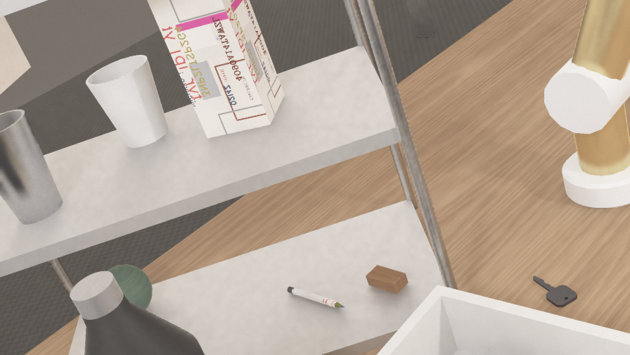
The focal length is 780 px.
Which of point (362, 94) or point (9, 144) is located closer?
point (9, 144)

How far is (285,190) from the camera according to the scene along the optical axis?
3.970ft

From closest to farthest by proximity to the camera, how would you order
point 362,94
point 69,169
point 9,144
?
point 9,144 < point 362,94 < point 69,169

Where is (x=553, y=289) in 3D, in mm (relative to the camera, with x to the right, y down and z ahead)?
(253, 119, 820)

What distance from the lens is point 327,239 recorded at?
40.21 inches

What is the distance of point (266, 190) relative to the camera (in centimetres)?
123.1

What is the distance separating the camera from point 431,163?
113.7cm

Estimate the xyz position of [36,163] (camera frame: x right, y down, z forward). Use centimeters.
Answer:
(-28.0, -1.4, 77.7)

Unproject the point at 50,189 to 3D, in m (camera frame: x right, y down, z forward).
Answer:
(-0.271, 0.013, 0.796)

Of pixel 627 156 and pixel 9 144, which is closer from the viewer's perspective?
pixel 9 144

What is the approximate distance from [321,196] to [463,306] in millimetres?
444

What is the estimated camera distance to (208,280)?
102.9cm

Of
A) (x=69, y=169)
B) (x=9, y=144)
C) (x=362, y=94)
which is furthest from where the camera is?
(x=69, y=169)

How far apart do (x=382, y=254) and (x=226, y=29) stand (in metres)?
0.35

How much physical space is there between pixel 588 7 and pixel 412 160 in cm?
26.8

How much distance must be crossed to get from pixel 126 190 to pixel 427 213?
304mm

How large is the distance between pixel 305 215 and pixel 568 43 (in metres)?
0.58

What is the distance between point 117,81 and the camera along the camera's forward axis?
2.738 feet

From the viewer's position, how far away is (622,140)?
89.3 centimetres

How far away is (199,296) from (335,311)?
8.18 inches

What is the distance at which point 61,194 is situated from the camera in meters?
0.84

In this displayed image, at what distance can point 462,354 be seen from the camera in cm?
78.3
